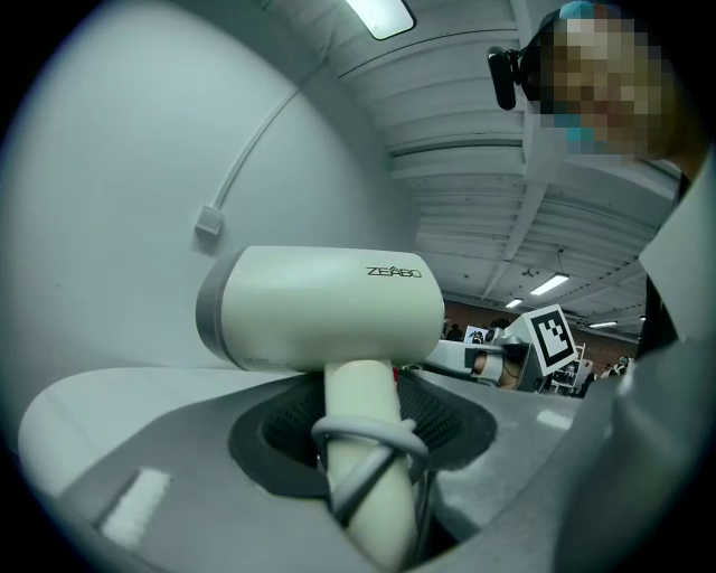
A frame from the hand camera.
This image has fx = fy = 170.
the surface at <459, 217> camera distance (millimeters):
1837
the surface at <297, 403> depth estimate (millimeters):
62
the surface at <231, 387> range from camera (millimeters):
489
